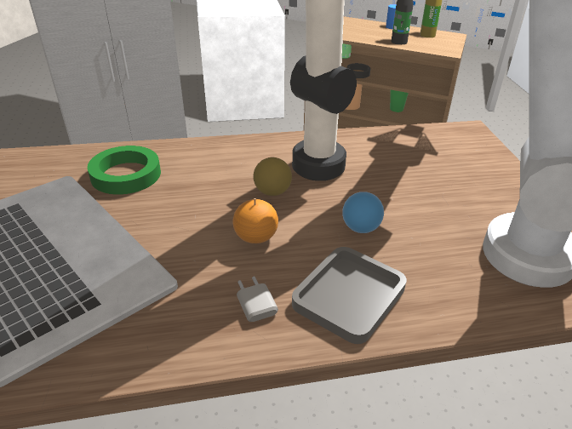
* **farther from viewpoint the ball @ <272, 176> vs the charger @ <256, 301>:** the ball
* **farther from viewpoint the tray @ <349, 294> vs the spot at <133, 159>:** the spot at <133, 159>
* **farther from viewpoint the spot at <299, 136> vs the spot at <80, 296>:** the spot at <299, 136>
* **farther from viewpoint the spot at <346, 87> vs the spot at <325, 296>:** the spot at <346, 87>
